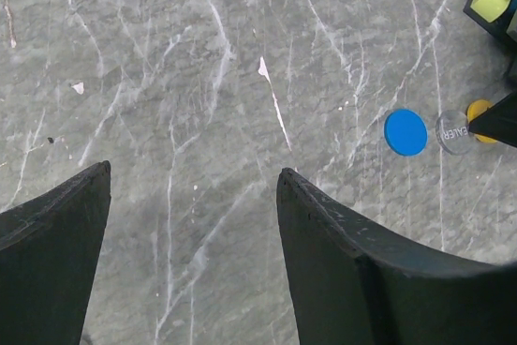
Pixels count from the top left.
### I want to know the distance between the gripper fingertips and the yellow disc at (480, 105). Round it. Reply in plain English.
Measured from the fingertips, the yellow disc at (480, 105) is 45 centimetres away.

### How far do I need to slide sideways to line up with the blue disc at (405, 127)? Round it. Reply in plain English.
The side offset from the fingertips to the blue disc at (405, 127) works out to 21 centimetres right.

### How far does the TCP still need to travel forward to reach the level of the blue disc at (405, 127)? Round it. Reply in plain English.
In the pointing direction, the distance still to close between the jaws and the blue disc at (405, 127) is 19 centimetres.

